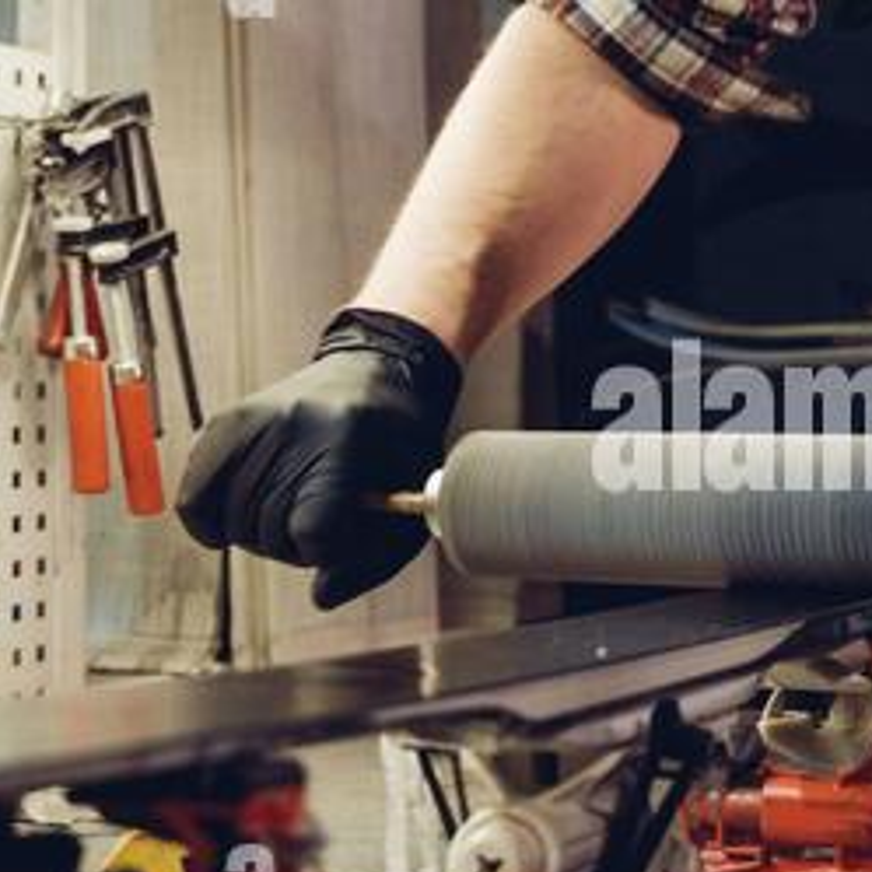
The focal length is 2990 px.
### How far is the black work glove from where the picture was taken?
1.35 m

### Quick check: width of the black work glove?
0.10 m

